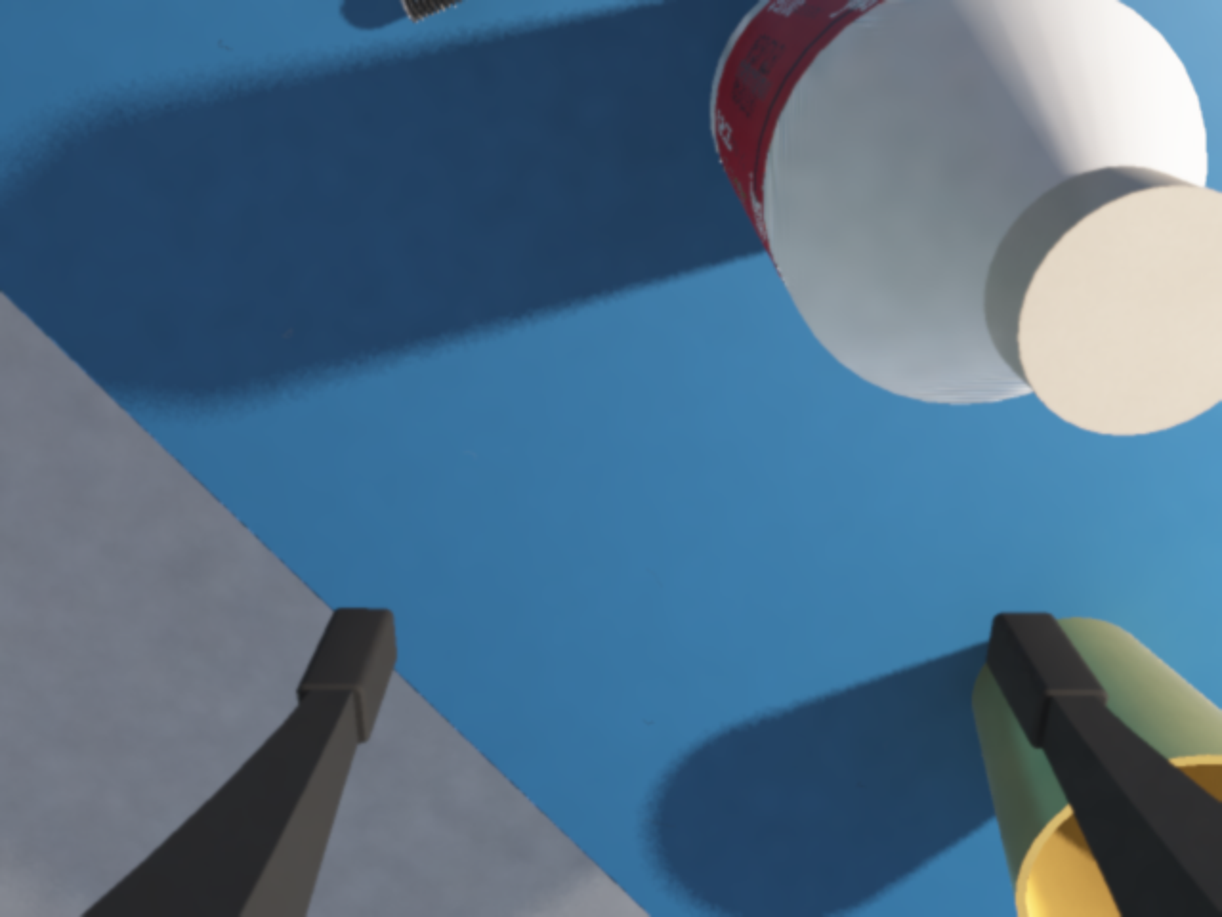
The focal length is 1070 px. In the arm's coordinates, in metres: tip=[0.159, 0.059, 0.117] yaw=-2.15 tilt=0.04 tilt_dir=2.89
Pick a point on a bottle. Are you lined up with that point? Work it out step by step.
Bottle: at (959, 193)
Going straight down, the gripper lands at: (649, 278)
Gap right in the picture ≈ 0.037 m
Gap up in the picture ≈ 0.057 m
Picture right, in the arm's axes = (cos(yaw), sin(yaw)) = (cos(-2.15), sin(-2.15)) = (-0.547, -0.837)
Picture up, in the arm's axes = (-sin(yaw), cos(yaw)) = (0.837, -0.547)
Move = gap right × picture right + gap up × picture up = 0.037 × (-0.547, -0.837) + 0.057 × (0.837, -0.547) = (0.027, -0.062) m
Goal = tip + move = (0.159, 0.059) + (0.027, -0.062) = (0.186, -0.003) m
Distance to move = √(0.027² + (-0.062)²) = 0.068 m
Lined up (within 0.02 m)? 0.068 ≥ 0.02, so no
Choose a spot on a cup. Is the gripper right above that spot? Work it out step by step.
Cup: at (1037, 789)
Going straight down, the gripper lands at: (649, 278)
Gap right in the picture ≈ 0.111 m
Gap up in the picture ≈ -0.132 m
Picture right, in the arm's axes = (cos(yaw), sin(yaw)) = (cos(-2.15), sin(-2.15)) = (-0.547, -0.837)
Picture up, in the arm's axes = (-sin(yaw), cos(yaw)) = (0.837, -0.547)
Move = gap right × picture right + gap up × picture up = 0.111 × (-0.547, -0.837) + (-0.132) × (0.837, -0.547) = (-0.171, -0.021) m
Goal = tip + move = (0.159, 0.059) + (-0.171, -0.021) = (-0.012, 0.038) m
Distance to move = √((-0.171)² + (-0.021)²) = 0.172 m
Lined up (within 0.02 m)? 0.172 ≥ 0.02, so no
